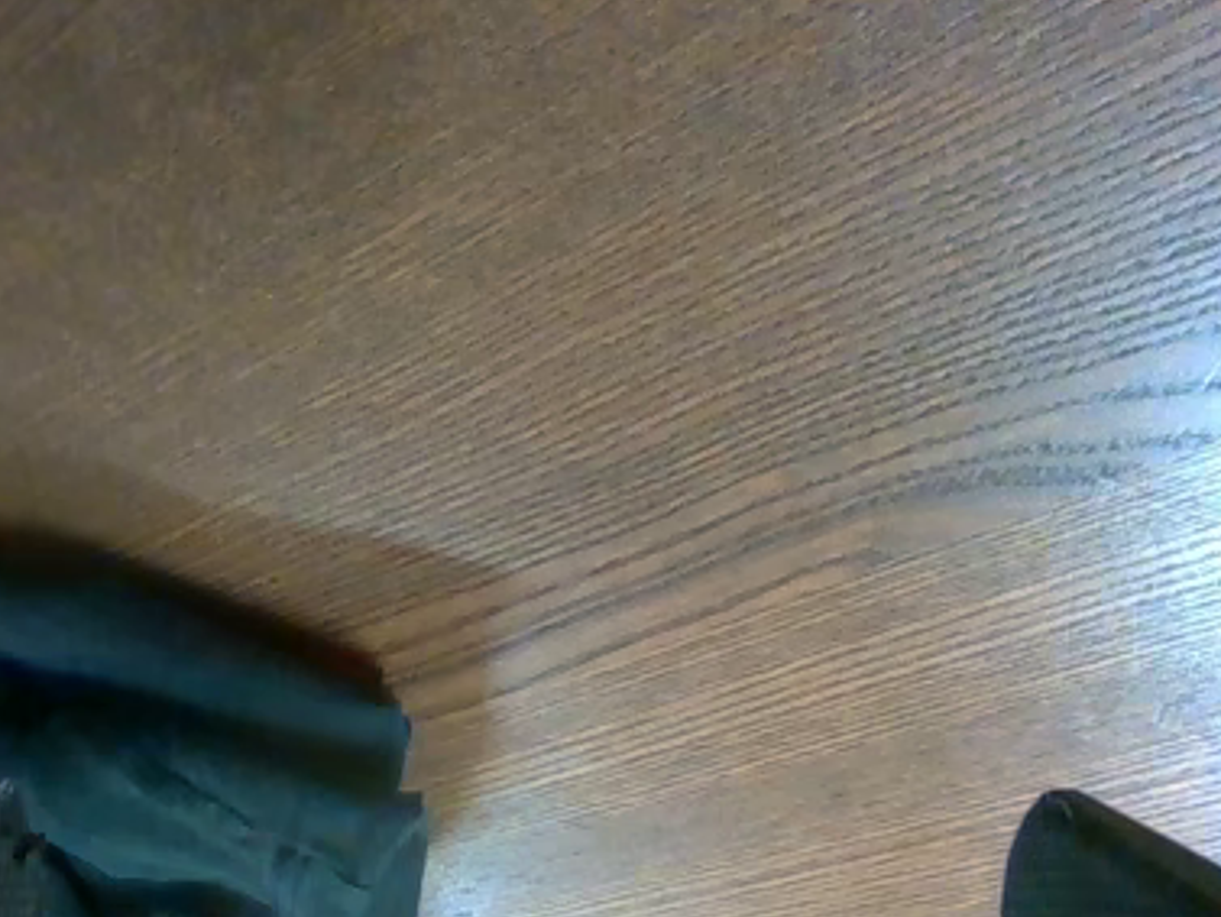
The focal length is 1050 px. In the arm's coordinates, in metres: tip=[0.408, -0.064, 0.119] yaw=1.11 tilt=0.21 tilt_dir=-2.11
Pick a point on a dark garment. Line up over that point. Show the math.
Dark garment: pixel (195, 759)
Going straight down, the gripper lands at: (656, 377)
Gap right in the image ≈ -0.109 m
Gap up in the image ≈ -0.107 m
Image right, in the arm's axes = (cos(yaw), sin(yaw)) = (cos(1.11), sin(1.11)) = (0.445, 0.896)
Image up, in the arm's axes = (-sin(yaw), cos(yaw)) = (-0.896, 0.445)
Move = gap right * image right + gap up * image up = -0.109 * (0.445, 0.896) + (-0.107) * (-0.896, 0.445) = (0.047, -0.145) m
Target = tip + move = (0.408, -0.064) + (0.047, -0.145) = (0.455, -0.209) m
Length of the move = sqrt(0.047^2 + (-0.145)^2) = 0.152 m
Lined up before the move (within 0.02 m)? 0.152 >= 0.02, so no
